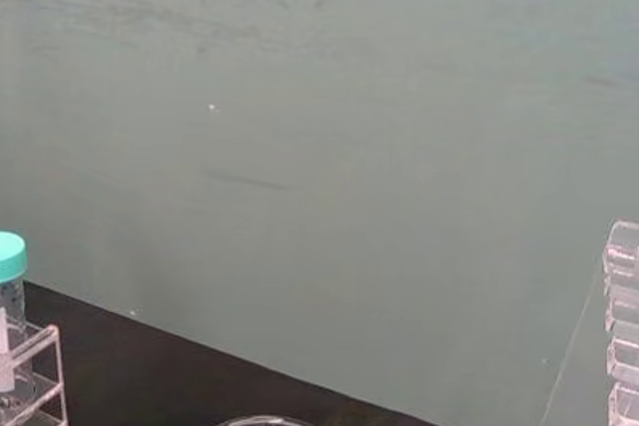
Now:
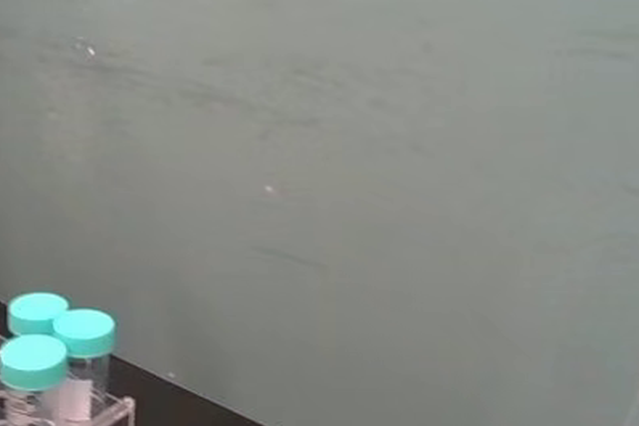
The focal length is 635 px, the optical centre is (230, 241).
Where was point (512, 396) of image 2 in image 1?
[473, 302]
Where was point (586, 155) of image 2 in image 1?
[539, 43]
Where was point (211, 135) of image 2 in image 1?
[147, 54]
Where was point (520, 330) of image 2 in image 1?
[479, 234]
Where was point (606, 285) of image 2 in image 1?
[562, 180]
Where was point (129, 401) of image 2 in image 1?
[52, 328]
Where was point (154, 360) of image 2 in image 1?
[112, 298]
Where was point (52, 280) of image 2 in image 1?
out of view
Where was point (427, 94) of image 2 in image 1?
out of view
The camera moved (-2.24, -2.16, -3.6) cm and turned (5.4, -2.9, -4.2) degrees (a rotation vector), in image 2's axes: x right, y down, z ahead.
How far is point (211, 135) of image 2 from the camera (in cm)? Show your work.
Same point in image 1: (147, 54)
Lens distortion: small
Without the rotation = (147, 54) rotated by (-5.4, 2.9, 4.2) degrees = (192, 114)
Shift in y = 114 - 135 = -21 px
Pixels from centre = 114 - 241 = -127 px
Depth = (focal length * move down - pixels from centre * move ahead) / shift = (635 * (-2.16) - (-127) * (-3.6)) / (-21) = (-1371.6 - 457.2) / (-21) = -1828.8 / (-21) = 87.1 cm
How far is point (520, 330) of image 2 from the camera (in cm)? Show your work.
Same point in image 1: (479, 234)
Lens distortion: small
Without the rotation = (479, 234) rotated by (-5.4, 2.9, 4.2) degrees = (516, 314)
Shift in y = 314 - 330 = -16 px
Pixels from centre = 314 - 241 = 73 px
Depth = (focal length * move down - pixels from centre * move ahead) / shift = (635 * (-2.16) - 73 * (-3.6)) / (-16) = (-1371.6 - (-262.8)) / (-16) = -1108.8 / (-16) = 69.3 cm
